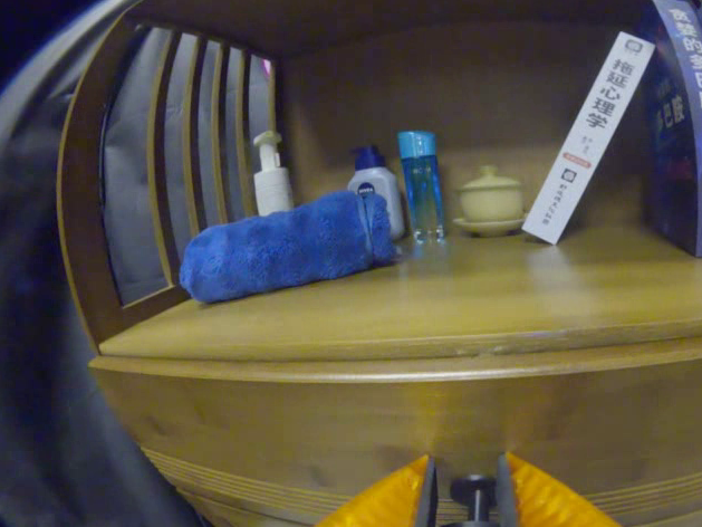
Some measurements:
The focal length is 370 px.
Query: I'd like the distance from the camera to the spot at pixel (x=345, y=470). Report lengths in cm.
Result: 14.6
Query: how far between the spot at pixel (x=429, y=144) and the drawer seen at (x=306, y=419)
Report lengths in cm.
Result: 33.8
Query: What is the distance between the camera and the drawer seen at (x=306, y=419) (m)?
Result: 0.146
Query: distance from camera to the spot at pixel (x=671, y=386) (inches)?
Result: 3.4
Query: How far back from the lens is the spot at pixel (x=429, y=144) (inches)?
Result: 14.8
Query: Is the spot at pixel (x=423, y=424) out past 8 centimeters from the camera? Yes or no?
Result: yes
